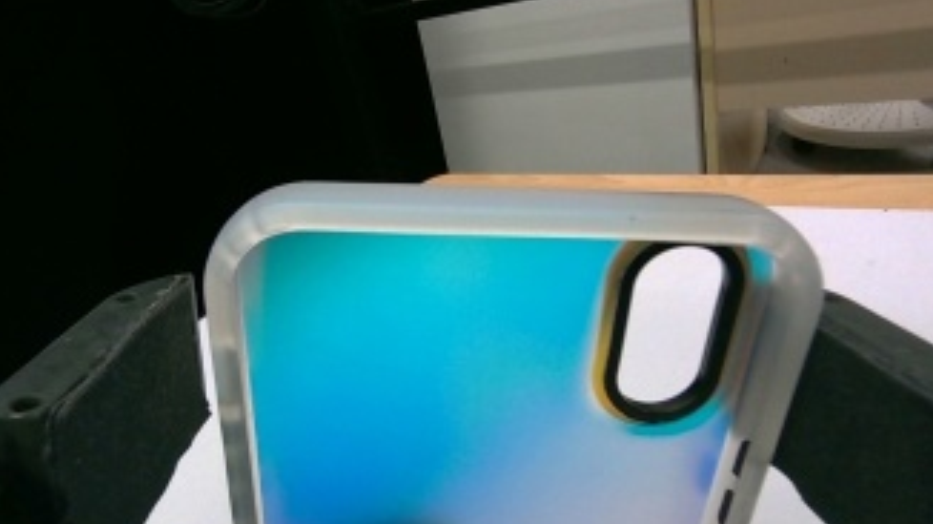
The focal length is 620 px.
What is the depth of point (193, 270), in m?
1.411
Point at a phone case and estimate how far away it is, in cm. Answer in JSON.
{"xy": [456, 471], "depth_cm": 9.0}
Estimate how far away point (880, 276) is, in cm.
31.6
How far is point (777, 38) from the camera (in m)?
1.251
